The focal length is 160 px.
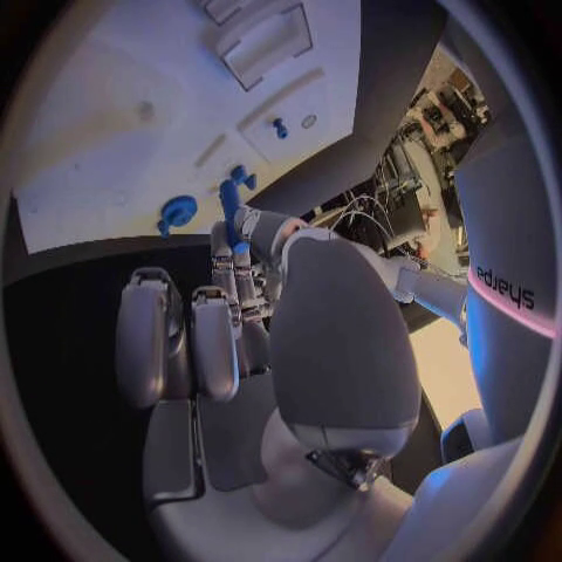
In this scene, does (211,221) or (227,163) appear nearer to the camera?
(227,163)

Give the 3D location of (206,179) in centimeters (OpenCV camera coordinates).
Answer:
(-10.4, -12.1, 20.5)

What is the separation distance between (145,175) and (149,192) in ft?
0.106

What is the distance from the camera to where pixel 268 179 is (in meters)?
0.295

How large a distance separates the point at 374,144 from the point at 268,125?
1.065ft

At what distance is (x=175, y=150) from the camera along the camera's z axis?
130 millimetres

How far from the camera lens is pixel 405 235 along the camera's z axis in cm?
122.1

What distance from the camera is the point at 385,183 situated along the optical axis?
1147 mm

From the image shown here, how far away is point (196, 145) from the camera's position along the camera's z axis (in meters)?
0.143

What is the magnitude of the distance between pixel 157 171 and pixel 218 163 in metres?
0.082

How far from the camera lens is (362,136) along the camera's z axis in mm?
260

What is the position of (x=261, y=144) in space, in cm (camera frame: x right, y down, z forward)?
(-2.1, -15.2, 18.9)

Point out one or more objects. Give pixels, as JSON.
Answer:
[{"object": "peg", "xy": [230, 200]}]

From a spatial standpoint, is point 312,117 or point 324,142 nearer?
point 312,117

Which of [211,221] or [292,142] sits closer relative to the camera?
[292,142]

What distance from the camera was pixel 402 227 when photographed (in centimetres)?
122.9

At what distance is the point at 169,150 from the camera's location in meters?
0.125
